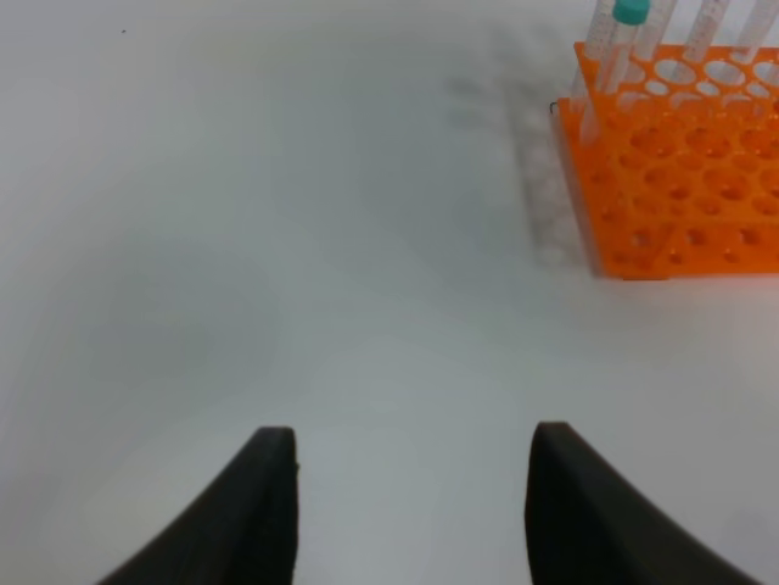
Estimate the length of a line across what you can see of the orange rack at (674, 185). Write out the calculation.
Real size: about 14.1 cm
Edges: (668, 45), (668, 277)
Apparent size = 277 - 45 = 232 px
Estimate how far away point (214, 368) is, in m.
0.352
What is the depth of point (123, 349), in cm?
35.4
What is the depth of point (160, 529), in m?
0.089
